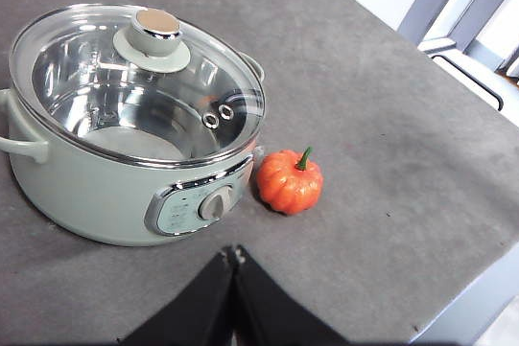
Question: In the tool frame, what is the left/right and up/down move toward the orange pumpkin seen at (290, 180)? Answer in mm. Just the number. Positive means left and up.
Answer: -69, -118

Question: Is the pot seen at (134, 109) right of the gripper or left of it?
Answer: left

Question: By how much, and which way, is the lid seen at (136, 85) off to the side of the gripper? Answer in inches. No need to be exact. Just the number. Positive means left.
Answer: 4

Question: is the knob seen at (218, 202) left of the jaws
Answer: yes

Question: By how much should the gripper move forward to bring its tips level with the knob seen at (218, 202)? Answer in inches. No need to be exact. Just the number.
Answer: 10

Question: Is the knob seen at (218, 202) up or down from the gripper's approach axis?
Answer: down

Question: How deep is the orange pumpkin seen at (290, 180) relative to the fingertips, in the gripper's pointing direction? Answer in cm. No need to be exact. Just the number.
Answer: 36

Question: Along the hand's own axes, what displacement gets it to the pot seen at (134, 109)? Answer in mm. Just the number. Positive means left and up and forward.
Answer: 118, -42, 404

